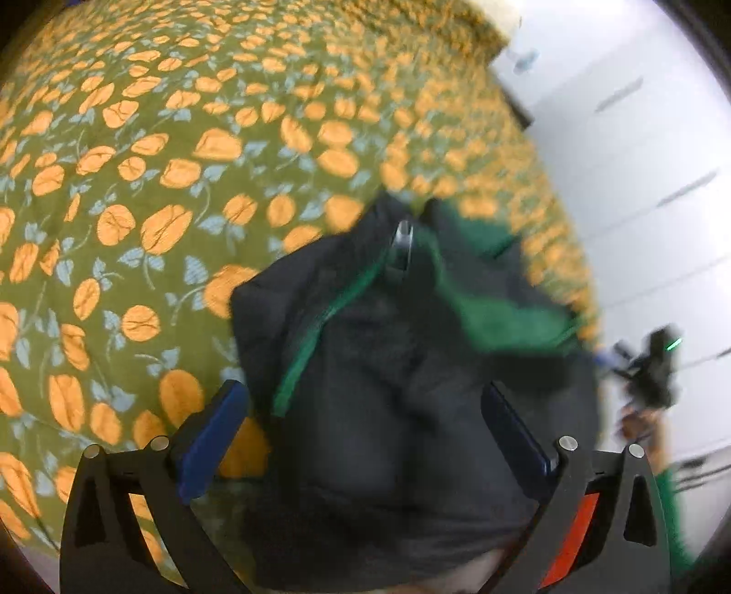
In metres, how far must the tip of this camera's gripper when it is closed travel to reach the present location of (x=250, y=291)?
0.113

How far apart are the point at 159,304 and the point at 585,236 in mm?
1686

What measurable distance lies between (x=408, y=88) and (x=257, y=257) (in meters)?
0.508

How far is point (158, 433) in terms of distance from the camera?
13.4 centimetres

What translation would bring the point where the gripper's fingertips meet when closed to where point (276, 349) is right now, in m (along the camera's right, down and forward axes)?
(-0.060, -0.002, 0.059)

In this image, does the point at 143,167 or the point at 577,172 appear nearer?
the point at 143,167

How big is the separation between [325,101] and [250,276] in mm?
280

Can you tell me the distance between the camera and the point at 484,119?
2.092 feet

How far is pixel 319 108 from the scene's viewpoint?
0.301 metres

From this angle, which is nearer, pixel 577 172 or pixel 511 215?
pixel 511 215

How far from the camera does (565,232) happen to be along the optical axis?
0.626 m

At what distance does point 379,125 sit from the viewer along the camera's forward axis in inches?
13.92

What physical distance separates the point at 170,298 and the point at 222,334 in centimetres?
4.7

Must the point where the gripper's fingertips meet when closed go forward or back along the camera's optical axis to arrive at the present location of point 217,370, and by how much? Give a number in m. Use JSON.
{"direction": "forward", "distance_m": 0.040}

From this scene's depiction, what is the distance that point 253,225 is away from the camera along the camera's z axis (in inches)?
8.40

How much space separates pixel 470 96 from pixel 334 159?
72.4cm

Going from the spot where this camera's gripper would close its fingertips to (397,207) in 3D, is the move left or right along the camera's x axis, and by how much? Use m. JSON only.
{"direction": "right", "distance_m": 0.038}

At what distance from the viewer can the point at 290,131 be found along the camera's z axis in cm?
26.3

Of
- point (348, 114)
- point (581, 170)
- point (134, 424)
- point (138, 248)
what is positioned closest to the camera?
point (134, 424)

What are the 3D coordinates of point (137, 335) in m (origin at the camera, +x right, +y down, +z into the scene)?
(-0.152, 0.022, 0.145)

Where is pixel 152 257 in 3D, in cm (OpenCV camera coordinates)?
(-15.4, -3.3, 16.3)

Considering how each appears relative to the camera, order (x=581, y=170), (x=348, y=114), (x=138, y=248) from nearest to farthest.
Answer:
1. (x=138, y=248)
2. (x=348, y=114)
3. (x=581, y=170)

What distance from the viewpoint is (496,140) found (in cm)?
59.7

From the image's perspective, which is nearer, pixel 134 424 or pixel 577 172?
pixel 134 424

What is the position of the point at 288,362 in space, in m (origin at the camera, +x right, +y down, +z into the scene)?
(-0.049, 0.039, 0.179)

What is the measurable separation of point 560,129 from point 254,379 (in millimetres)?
2098

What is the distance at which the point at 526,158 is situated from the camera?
0.681m
